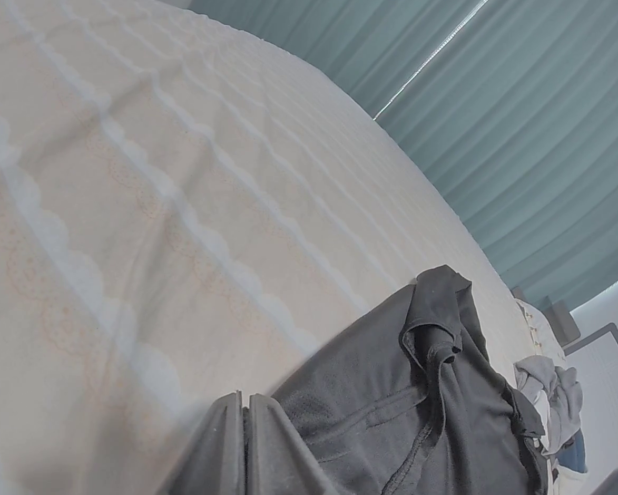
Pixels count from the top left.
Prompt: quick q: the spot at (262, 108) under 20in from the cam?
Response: Yep.

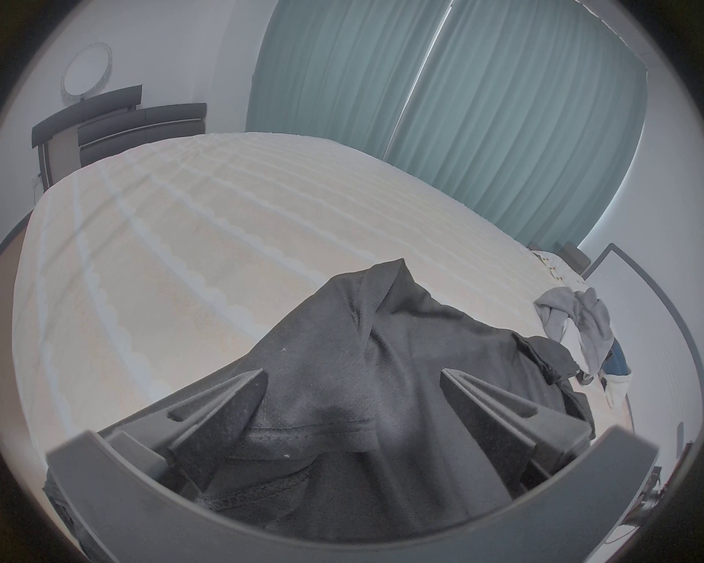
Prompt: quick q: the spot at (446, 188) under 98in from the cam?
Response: Yep.

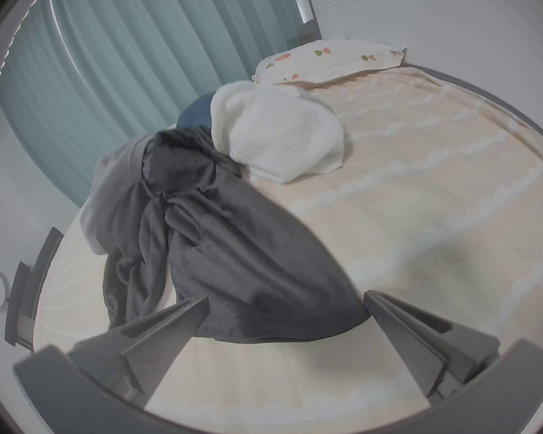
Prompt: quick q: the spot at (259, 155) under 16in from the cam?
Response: Yep.

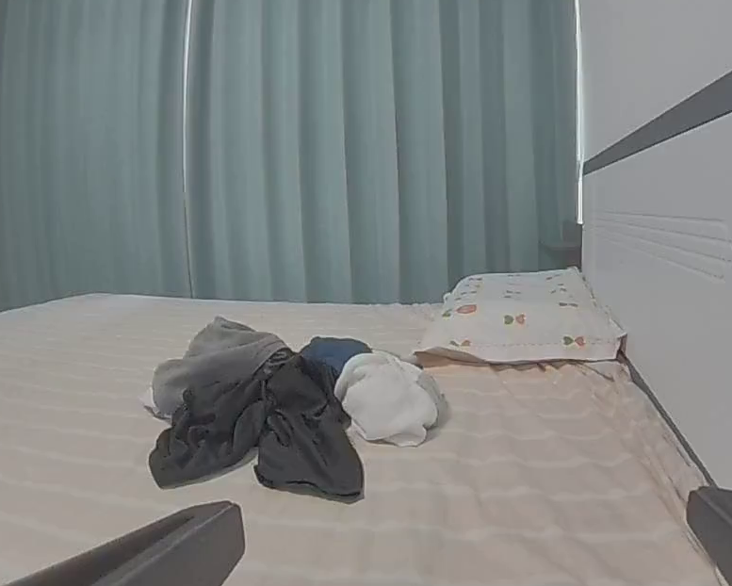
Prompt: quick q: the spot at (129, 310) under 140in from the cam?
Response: Yep.

